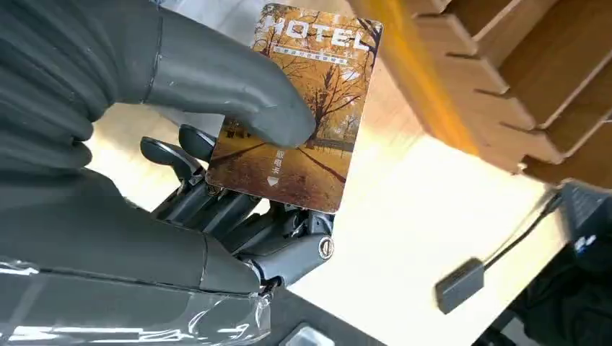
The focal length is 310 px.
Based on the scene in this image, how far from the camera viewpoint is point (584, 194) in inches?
18.36

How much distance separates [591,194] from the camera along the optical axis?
0.47 meters

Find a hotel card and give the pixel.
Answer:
[332, 119]
